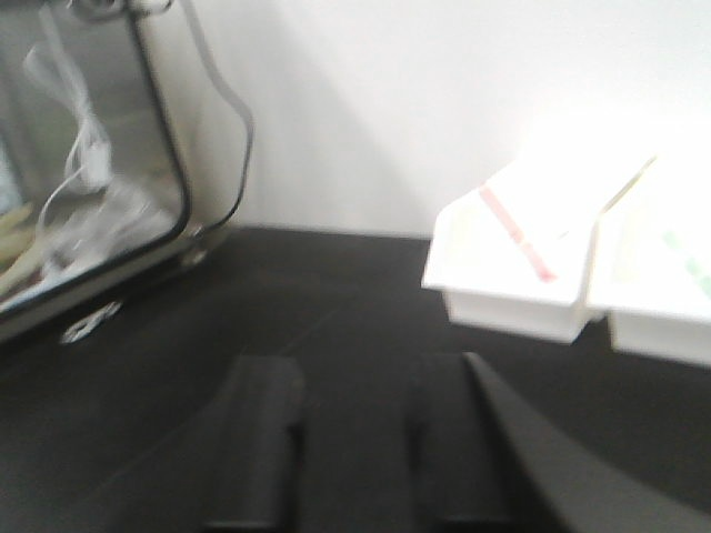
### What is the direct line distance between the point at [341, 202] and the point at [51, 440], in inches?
20.7 inches

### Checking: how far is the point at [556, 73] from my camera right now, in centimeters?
60.8 centimeters

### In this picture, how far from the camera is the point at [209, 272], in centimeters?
88.5 centimeters

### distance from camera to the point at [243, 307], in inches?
28.8 inches

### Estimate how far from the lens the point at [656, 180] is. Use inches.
20.7 inches

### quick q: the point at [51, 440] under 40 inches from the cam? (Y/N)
Y

